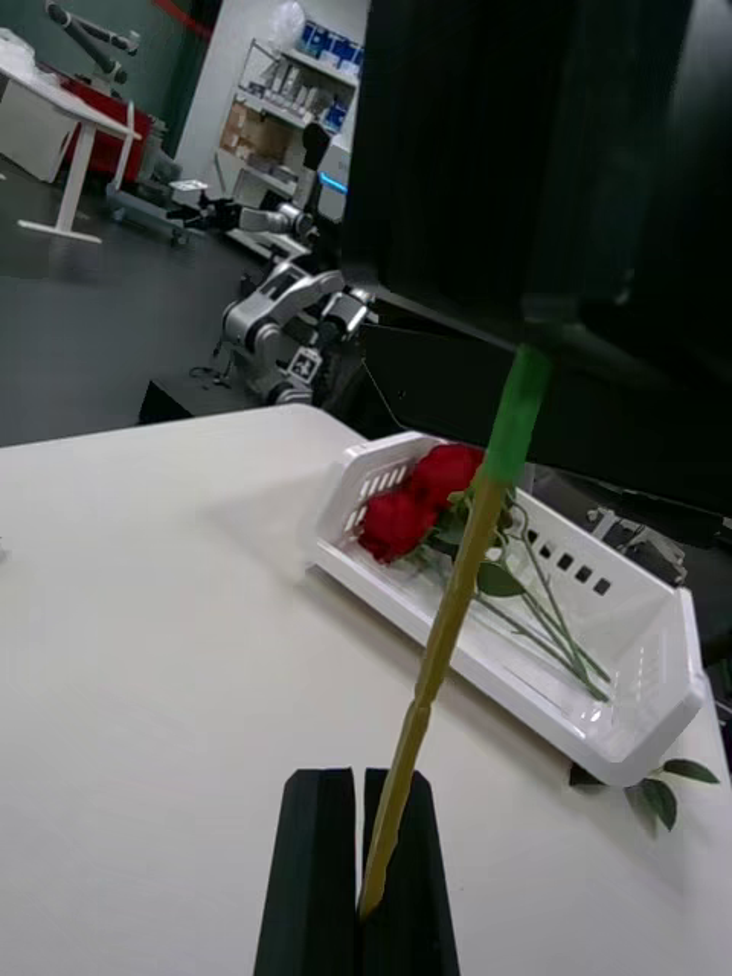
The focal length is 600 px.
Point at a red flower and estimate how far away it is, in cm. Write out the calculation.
Location: (392, 526)
Endpoints: (374, 554), (412, 497)
Size in the image = sqrt((412 - 374)**2 + (554 - 497)**2) = 69 px
Actual size ~ 7.4 cm
Depth = focal length * actual size / size in the image = 600 * 7.4 / 69 = 64.3 cm
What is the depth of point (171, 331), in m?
3.408
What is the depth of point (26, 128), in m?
4.428
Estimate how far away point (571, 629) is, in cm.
71.1
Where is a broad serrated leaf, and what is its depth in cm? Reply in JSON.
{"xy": [679, 767], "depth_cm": 53.9}
